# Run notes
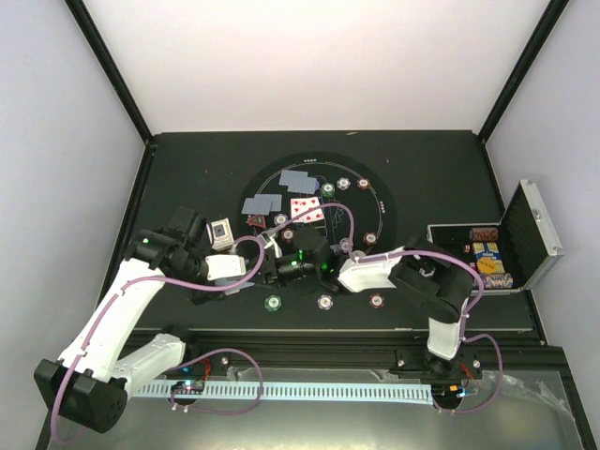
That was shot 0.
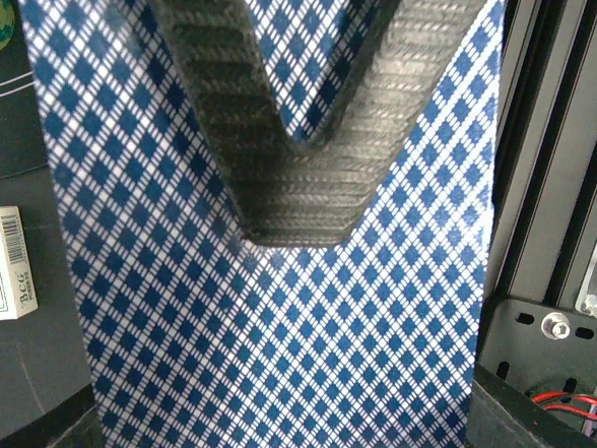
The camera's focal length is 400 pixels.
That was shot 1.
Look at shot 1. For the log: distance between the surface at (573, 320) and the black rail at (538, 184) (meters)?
0.079 meters.
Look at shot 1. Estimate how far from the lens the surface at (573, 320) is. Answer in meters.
0.224 meters.
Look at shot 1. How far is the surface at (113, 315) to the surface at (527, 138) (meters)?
0.236 meters.
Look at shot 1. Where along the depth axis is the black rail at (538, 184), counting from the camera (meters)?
0.227 meters.
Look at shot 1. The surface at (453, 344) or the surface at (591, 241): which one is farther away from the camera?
The surface at (591, 241).
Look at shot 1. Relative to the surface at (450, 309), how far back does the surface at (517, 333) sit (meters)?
0.160 meters.
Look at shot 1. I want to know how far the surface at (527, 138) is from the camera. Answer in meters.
0.225 meters.
